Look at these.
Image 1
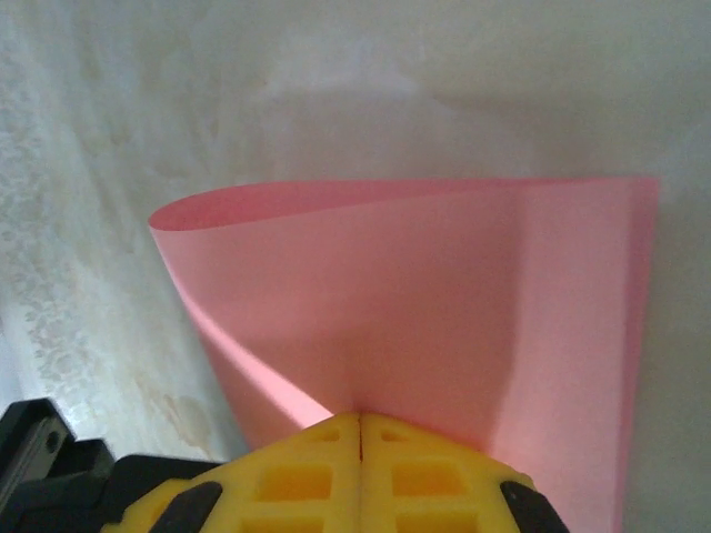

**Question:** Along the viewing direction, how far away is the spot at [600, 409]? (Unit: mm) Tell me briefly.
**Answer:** About 63 millimetres from the camera.

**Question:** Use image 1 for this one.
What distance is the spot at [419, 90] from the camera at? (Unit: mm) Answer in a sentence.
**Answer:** It's 73 millimetres away.

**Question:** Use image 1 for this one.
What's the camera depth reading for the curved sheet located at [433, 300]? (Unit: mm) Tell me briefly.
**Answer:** Maybe 71 millimetres.

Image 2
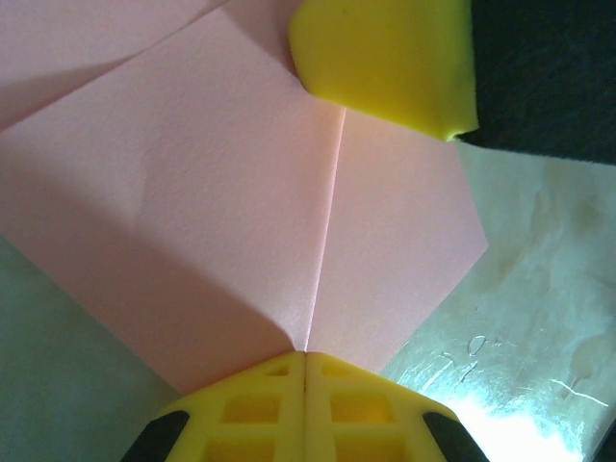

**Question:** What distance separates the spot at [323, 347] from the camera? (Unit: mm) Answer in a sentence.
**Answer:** It's roughly 98 millimetres from the lens.

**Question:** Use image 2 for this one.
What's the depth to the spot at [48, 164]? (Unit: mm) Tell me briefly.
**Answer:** Maybe 61 millimetres.

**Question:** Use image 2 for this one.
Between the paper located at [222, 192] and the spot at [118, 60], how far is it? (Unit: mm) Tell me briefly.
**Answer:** About 29 millimetres.

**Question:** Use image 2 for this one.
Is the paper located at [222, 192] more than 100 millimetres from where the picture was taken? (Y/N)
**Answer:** N

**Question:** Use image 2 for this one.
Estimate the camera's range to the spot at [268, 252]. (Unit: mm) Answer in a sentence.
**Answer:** It's 85 millimetres away.

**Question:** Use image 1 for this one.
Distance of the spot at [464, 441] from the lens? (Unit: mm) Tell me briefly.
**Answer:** 77 millimetres, roughly.

